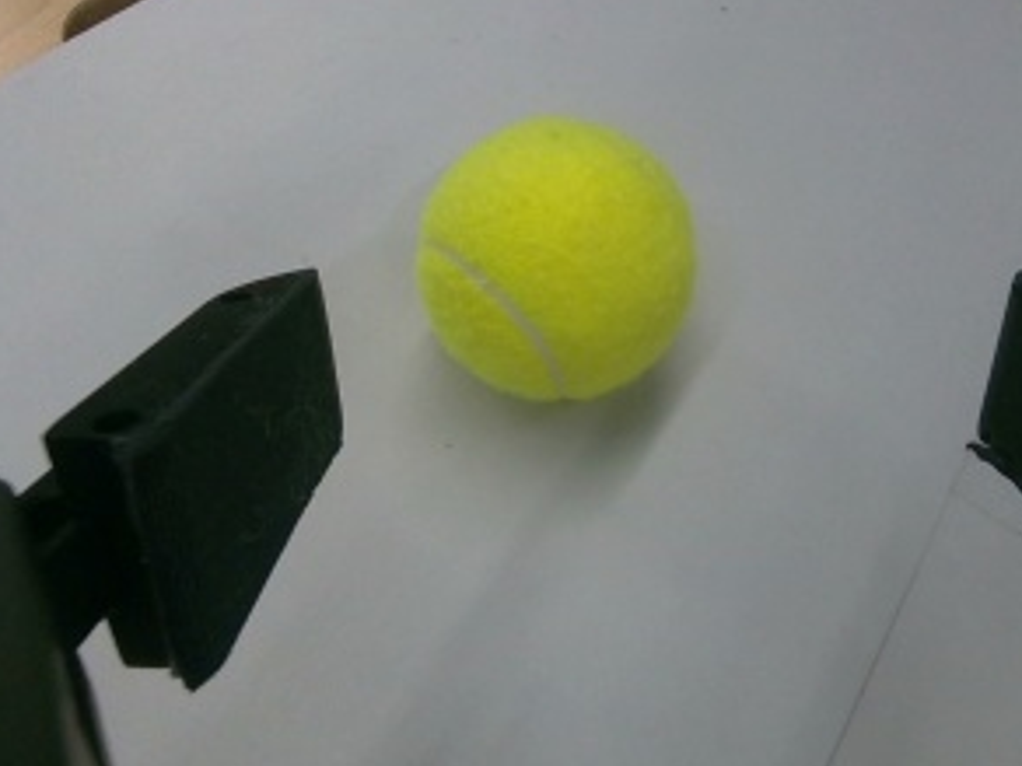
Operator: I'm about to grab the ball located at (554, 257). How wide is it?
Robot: Approximately 0.062 m
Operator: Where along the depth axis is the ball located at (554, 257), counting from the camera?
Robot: Approximately 0.154 m
